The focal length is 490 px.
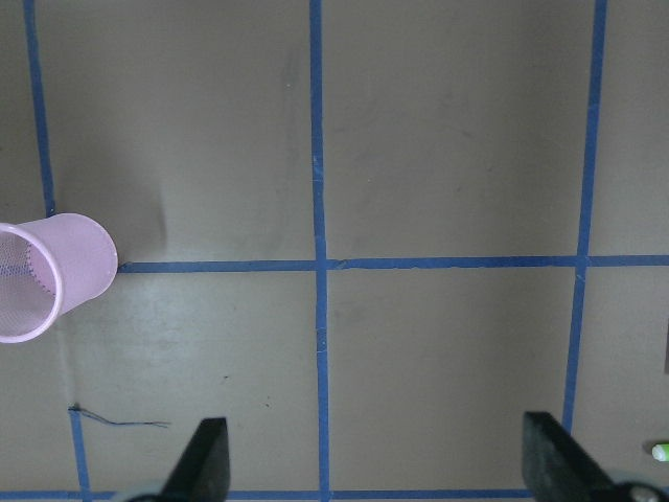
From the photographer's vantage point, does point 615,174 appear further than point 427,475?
No

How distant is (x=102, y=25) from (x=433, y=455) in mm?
499

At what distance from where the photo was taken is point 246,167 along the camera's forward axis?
0.433m

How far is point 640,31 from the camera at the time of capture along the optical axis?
0.406 m

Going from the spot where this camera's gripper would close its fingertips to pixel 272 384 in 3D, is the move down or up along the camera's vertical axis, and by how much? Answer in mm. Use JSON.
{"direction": "down", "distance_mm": 72}

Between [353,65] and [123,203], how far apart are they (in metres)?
0.239

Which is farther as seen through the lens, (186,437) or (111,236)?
(186,437)

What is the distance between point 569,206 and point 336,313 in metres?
0.232

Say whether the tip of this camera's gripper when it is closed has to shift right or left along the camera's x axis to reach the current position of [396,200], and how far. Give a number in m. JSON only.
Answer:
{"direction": "right", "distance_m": 0.042}

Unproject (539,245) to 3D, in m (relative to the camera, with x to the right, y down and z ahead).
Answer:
(0.185, -0.005, 0.442)

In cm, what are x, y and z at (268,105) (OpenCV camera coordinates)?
(-6.0, -12.7, 42.3)

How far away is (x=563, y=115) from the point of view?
0.420 meters

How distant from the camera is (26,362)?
473 millimetres

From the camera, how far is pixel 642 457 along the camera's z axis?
0.482m

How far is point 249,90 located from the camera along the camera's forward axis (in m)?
0.420

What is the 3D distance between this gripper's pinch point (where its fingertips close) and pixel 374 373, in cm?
31.6

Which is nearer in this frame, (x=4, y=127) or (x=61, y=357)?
(x=4, y=127)

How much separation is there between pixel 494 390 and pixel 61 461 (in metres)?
0.442

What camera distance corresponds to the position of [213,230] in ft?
1.459

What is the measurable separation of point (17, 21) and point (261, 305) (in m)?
0.324

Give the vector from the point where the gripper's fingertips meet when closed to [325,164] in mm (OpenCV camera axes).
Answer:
(-22, -134, 271)

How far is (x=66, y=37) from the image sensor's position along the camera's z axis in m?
0.415

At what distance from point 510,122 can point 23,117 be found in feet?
1.405

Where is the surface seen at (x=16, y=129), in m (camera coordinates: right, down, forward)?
(-0.285, -0.109, 0.430)

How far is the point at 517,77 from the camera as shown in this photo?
16.32 inches
